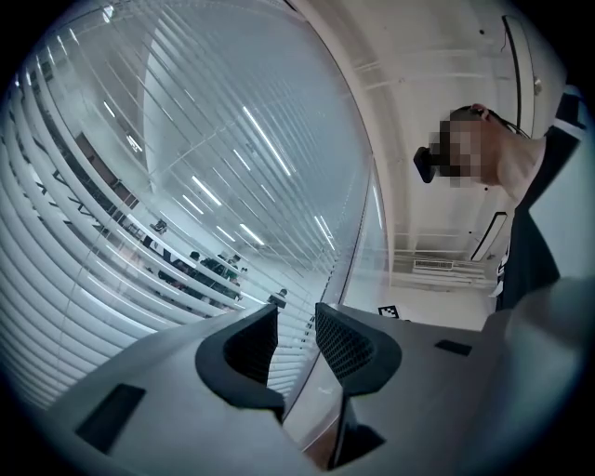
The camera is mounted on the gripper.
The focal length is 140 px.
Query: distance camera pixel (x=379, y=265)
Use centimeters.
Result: Depth: 119.2 centimeters.
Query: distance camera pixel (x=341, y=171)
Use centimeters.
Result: Depth: 46.7 centimeters.
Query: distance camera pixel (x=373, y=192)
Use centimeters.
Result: Depth: 87.1 centimeters.
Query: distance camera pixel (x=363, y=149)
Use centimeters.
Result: Depth: 74.2 centimeters.
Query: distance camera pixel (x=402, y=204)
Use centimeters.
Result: Depth: 219.6 centimeters.
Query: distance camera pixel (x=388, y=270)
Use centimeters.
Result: Depth: 201.4 centimeters.
